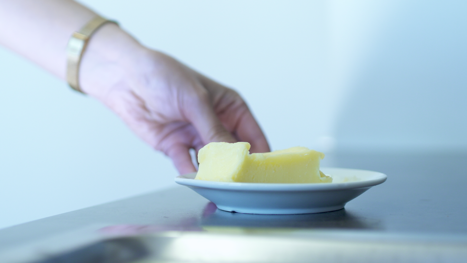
Q: I want to know how far the gold mesh bracelet is from the camera. I need it in cm.
A: ~49.6 centimeters.
Q: The length of the gold mesh bracelet is what? I need it in cm.
A: ~6.0 centimeters.
